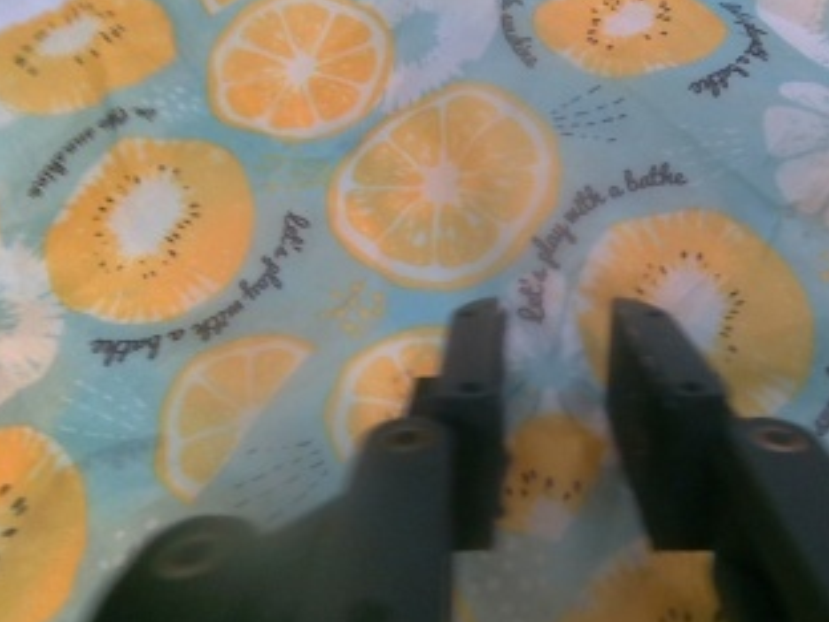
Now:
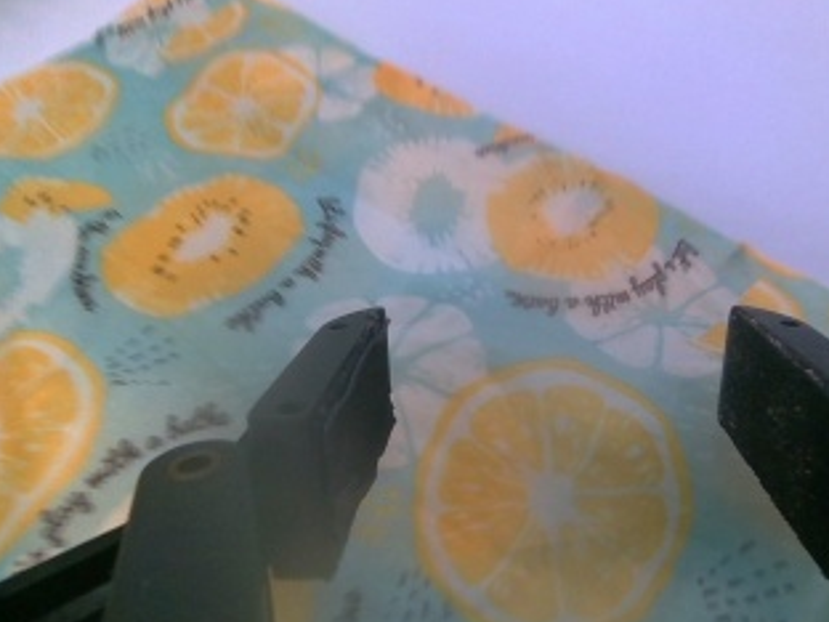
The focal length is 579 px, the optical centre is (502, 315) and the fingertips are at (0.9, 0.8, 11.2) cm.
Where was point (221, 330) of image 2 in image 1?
[683, 93]
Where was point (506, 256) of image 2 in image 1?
out of view
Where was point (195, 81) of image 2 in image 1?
out of view
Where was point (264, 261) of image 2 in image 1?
[706, 42]
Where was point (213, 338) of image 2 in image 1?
[673, 101]
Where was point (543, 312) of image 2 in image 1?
out of view
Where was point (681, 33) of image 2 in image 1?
out of view
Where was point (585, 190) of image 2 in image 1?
out of view
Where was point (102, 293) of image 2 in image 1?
[544, 52]
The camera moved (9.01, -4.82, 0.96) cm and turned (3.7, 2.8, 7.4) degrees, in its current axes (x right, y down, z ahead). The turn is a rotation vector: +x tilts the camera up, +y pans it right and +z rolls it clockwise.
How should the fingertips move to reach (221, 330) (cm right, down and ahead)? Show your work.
Same point in image 1: (683, 93)
Lens distortion: small
Corrected for the turn = (683, 93) rotated by (-3.7, -2.8, -7.4) degrees = (622, 119)
Shift in x = 622 - 221 = 401 px
Pixels from centre = 622 - 502 = 120 px
Depth = (focal length * move right - pixels from centre * move ahead) / shift = (579 * 9.01 - 120 * 0.96) / 401 = (5216.79 - 115.2) / 401 = 5101.59 / 401 = 12.7 cm
Right of the camera = (x - centre x) * depth / focal length = (221 - 502) * 12.7 / 579 = -6.2 cm
Down from the camera = (y - centre y) * depth / focal length = (330 - 315) * 12.7 / 579 = 0.3 cm
Offset = (right, down, depth) - fingertips = (-6.2, 0.3, 12.7) - (0.9, 0.8, 11.2) = (-7.1, -0.5, 1.5) cm
Between the fingers? no
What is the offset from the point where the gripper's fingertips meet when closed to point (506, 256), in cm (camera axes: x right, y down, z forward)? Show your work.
Same point in image 1: out of view, so can't triangulate
Estimated depth: about 13.8 cm
Right of the camera = (x - centre x) * depth / focal length = (506 - 502) * 13.8 / 579 = 0.1 cm
Down from the camera = (y - centre y) * depth / focal length = (256 - 315) * 13.8 / 579 = -1.4 cm
Offset = (right, down, depth) - fingertips = (0.1, -1.4, 13.8) - (0.9, 0.8, 11.2) = (-0.8, -2.2, 2.6) cm
Between the fingers? no
